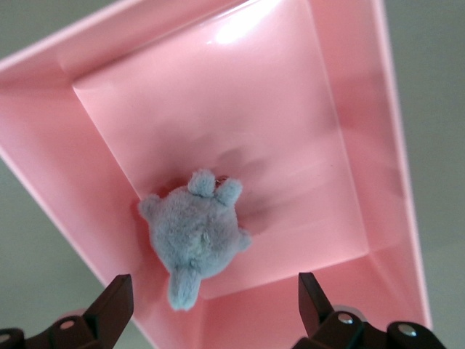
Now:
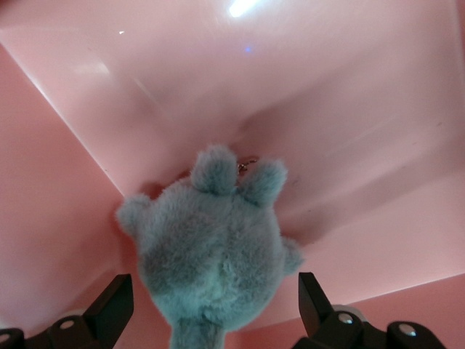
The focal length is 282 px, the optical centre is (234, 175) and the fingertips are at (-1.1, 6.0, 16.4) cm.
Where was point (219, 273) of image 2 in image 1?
[201, 239]
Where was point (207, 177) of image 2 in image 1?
[197, 187]
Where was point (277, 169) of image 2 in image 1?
[236, 185]
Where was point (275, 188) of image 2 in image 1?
[235, 196]
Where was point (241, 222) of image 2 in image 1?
[215, 213]
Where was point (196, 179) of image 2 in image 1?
[191, 187]
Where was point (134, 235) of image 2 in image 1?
[150, 218]
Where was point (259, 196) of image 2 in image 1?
[226, 200]
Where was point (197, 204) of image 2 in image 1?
[191, 201]
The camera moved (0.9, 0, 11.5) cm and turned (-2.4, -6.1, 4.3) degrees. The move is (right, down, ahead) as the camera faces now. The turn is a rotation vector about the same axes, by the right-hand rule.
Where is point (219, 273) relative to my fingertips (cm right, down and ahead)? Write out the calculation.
In image 1: (201, 239)
Lens distortion: small
With the camera's turn undone = (201, 239) rotated by (2.4, 6.1, -4.3) degrees = (236, 227)
Disparity in y = 227 − 273 = -46 px
Pixels from centre = 227 − 175 = 52 px
Depth = (focal length × move down − pixels from centre × move ahead) ÷ disparity = (282 × 0 − 52 × 11.5) ÷ (-46) = (0 − 598) ÷ (-46) = -598 ÷ (-46) = 13.0 cm
Right of the camera = (x − centre x) × depth ÷ focal length = (219 − 234) × 13.0 ÷ 282 = -0.7 cm
Down from the camera = (y − centre y) × depth ÷ focal length = (273 − 175) × 13.0 ÷ 282 = 4.5 cm
From the fingertips = (right, down, depth) − fingertips = (-0.7, 4.5, 13.0) − (-1.1, 6.0, 16.4) = (0.4, -1.5, -3.4) cm
Would closing now pinch that exact spot? no
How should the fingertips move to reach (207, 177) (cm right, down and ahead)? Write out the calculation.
In image 1: (197, 187)
Lens distortion: small
With the camera's turn undone = (197, 187) rotated by (2.4, 6.1, -4.3) degrees = (228, 177)
Disparity in x = 228 − 207 = 21 px
Pixels from centre = 228 − 234 = -6 px
Depth = (focal length × move right − pixels from centre × move ahead) ÷ disparity = (282 × 0.9 − (-6) × 11.5) ÷ 21 = (253.8 − (-69)) ÷ 21 = 322.8 ÷ 21 = 15.4 cm
Right of the camera = (x − centre x) × depth ÷ focal length = (207 − 234) × 15.4 ÷ 282 = -1.5 cm
Down from the camera = (y − centre y) × depth ÷ focal length = (177 − 175) × 15.4 ÷ 282 = 0.1 cm
From the fingertips = (right, down, depth) − fingertips = (-1.5, 0.1, 15.4) − (-1.1, 6.0, 16.4) = (-0.4, -5.9, -1.0) cm
Would closing now pinch that exact spot? no
